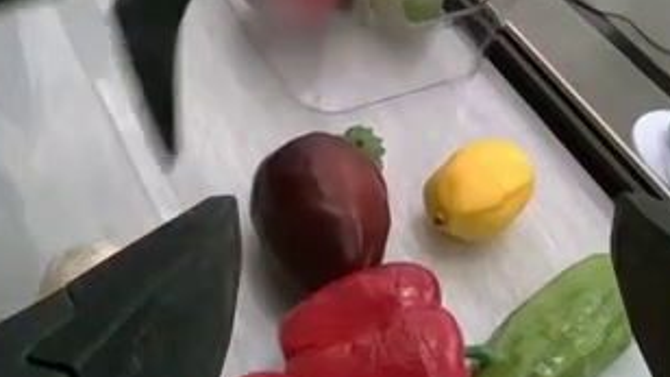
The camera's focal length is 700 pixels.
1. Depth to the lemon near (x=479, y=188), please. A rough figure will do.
0.38 meters
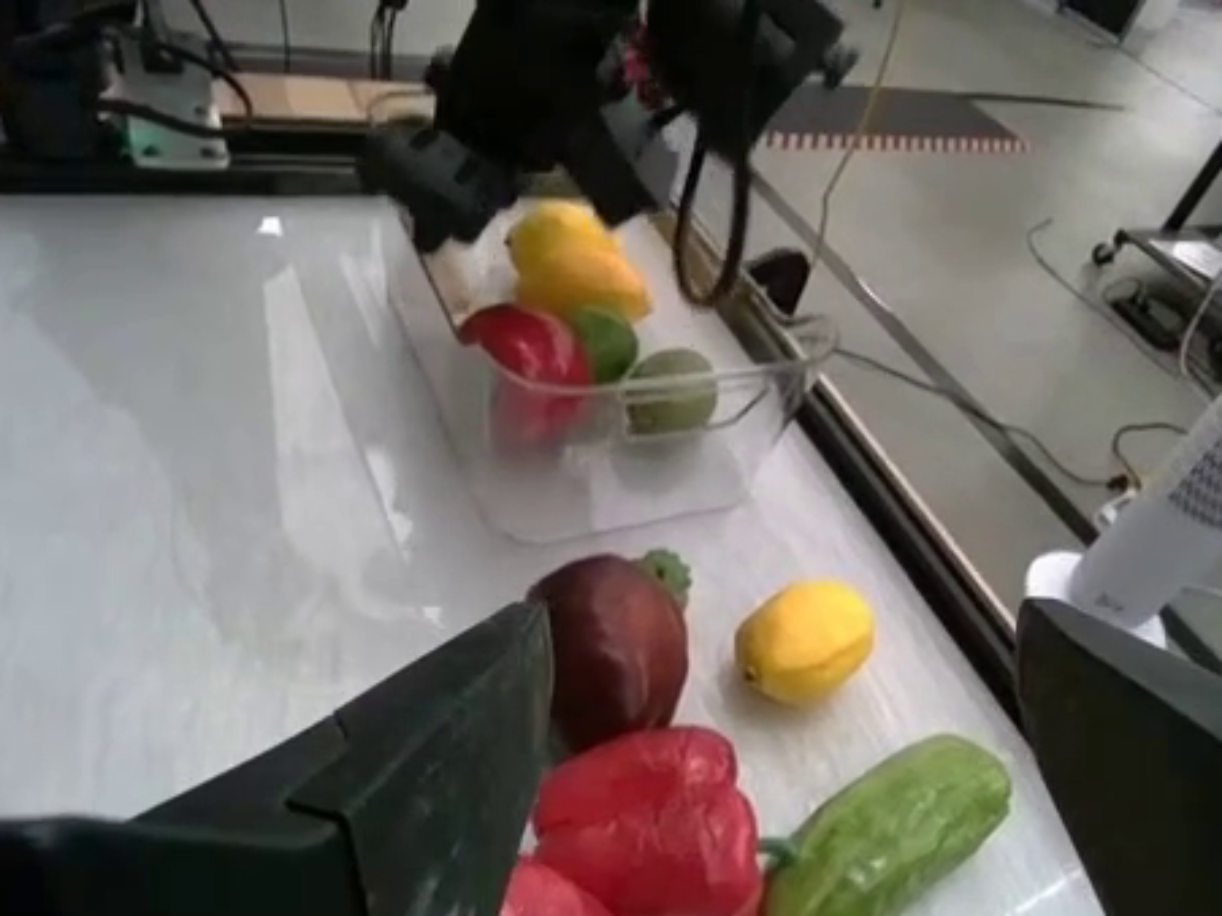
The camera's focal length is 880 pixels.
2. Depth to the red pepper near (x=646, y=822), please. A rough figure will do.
0.29 meters
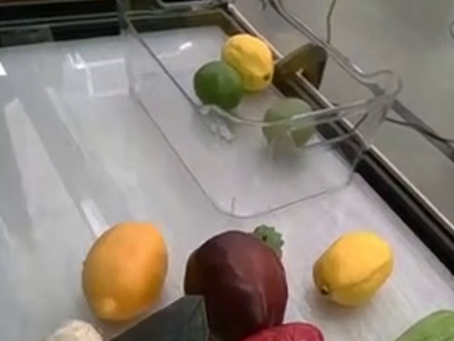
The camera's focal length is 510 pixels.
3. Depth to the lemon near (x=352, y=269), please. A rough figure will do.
0.37 meters
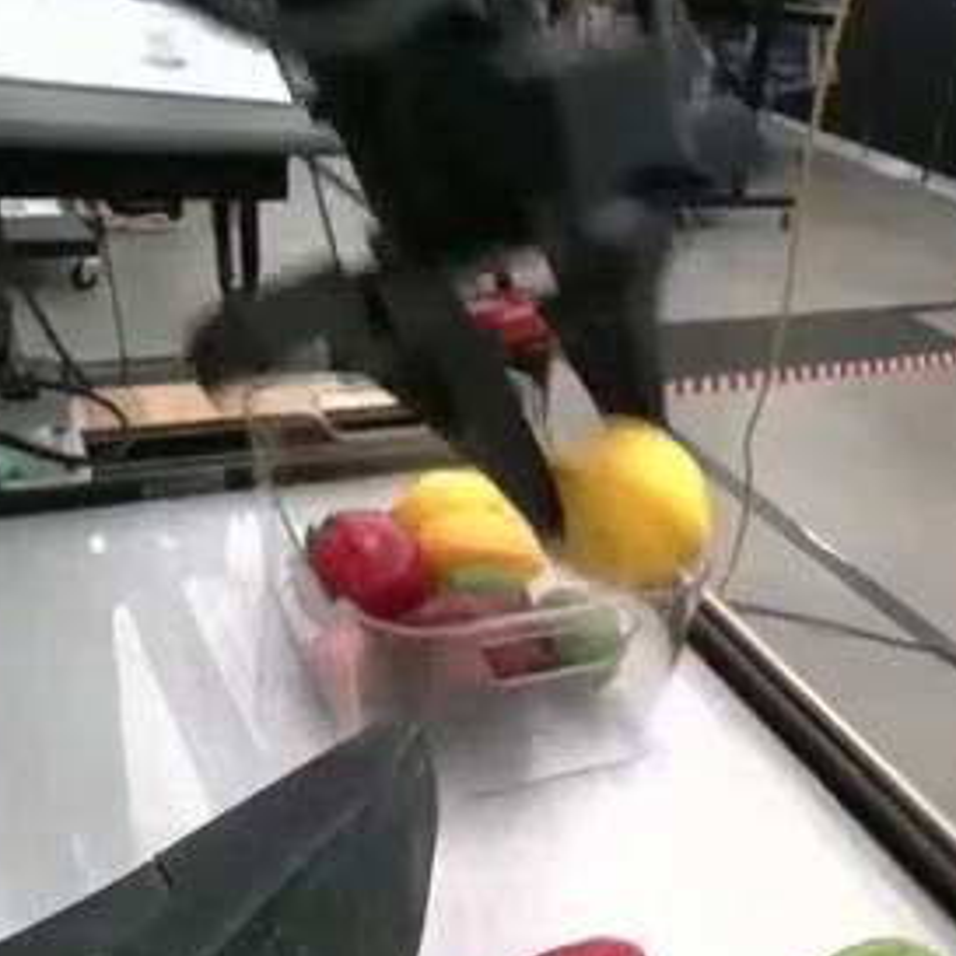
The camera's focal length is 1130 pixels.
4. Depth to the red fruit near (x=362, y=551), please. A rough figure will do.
0.58 meters
